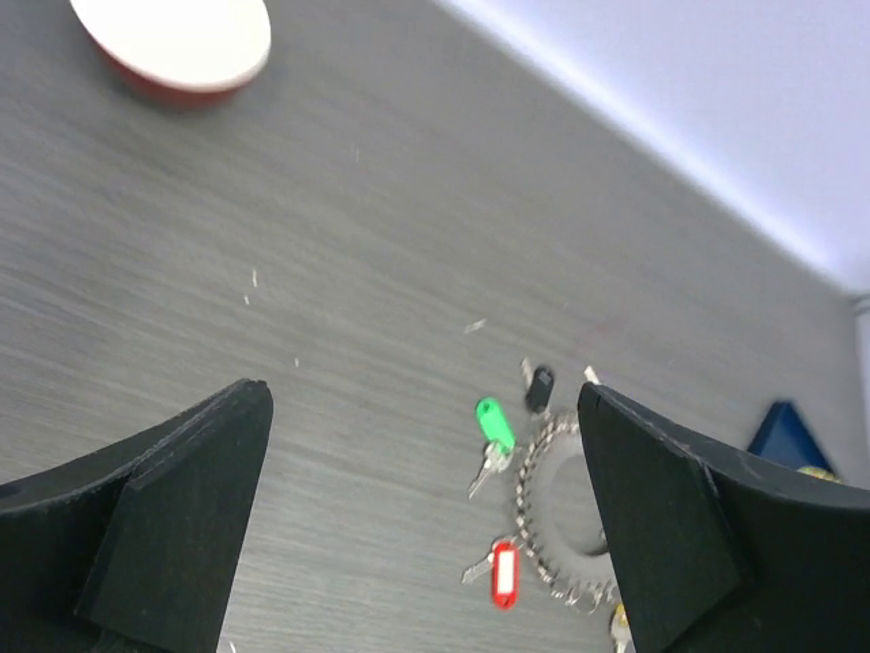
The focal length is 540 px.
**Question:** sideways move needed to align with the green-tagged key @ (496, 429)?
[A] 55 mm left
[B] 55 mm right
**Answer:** [B] 55 mm right

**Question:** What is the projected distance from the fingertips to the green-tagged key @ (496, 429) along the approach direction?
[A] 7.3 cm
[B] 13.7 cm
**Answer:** [B] 13.7 cm

